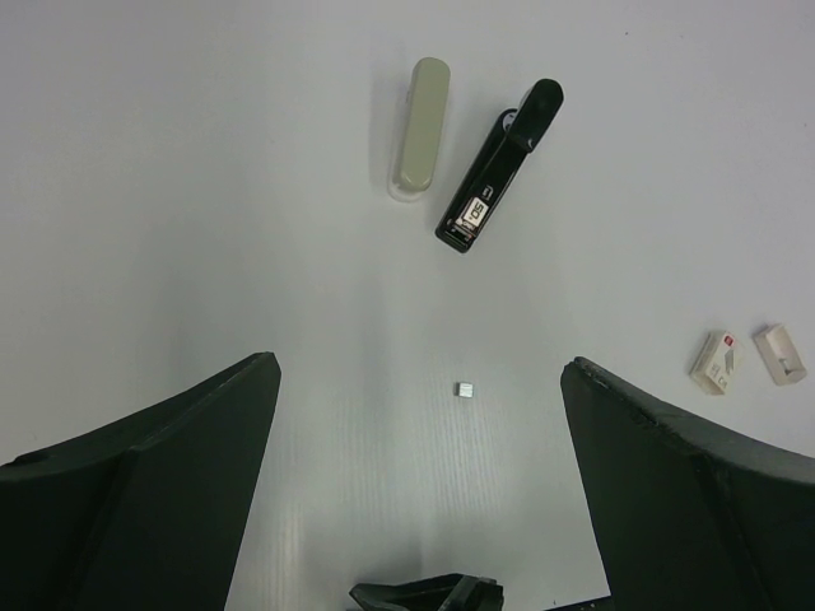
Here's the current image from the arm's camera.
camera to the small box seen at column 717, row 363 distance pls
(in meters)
Around 0.454 metres.
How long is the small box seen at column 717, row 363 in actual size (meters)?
Around 0.061 metres.
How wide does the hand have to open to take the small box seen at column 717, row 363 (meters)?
Around 0.035 metres.
